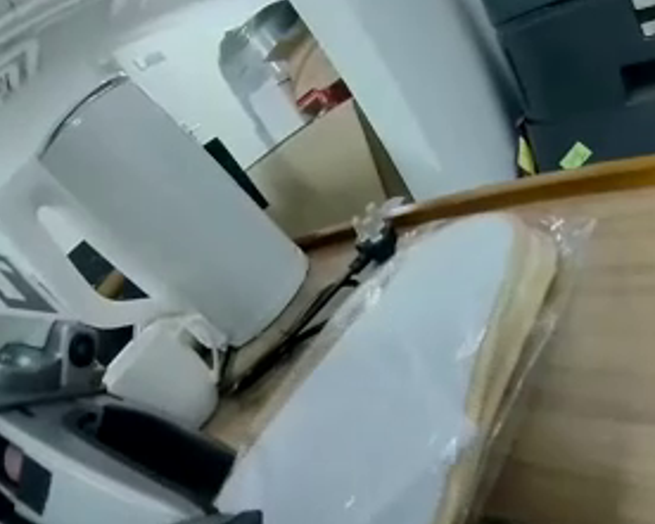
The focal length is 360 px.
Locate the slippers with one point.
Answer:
(390, 387)

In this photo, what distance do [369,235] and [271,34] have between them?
1.79m

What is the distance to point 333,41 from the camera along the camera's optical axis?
0.60 m

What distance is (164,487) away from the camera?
10.6cm

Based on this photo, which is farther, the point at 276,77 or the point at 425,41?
the point at 276,77

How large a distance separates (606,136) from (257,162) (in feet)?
2.55

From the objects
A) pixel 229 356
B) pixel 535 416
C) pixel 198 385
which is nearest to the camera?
pixel 535 416

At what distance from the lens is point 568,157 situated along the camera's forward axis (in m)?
0.58

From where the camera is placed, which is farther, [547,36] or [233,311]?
[547,36]

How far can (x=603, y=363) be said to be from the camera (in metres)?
0.10

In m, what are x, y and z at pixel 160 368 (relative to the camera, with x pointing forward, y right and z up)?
(0.259, -0.131, -0.077)

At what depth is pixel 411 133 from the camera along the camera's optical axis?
63.9 centimetres

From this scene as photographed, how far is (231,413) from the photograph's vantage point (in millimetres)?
258

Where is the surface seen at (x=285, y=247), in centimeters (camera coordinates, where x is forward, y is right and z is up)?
(37.7, -4.3, 1.5)

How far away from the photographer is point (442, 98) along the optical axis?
67.6 centimetres

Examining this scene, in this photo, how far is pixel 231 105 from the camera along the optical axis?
341.9 cm

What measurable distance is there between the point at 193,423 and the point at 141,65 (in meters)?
3.69

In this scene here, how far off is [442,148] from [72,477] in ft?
2.28
